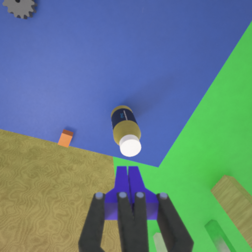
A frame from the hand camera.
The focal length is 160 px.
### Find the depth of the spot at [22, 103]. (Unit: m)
0.289 metres

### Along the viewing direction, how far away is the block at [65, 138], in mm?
318 millimetres

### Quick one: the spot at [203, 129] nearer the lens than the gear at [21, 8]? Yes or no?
no

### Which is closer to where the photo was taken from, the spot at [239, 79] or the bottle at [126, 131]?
the bottle at [126, 131]

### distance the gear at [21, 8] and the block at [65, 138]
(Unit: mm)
214 millimetres

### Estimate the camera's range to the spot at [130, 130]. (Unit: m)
0.244 metres

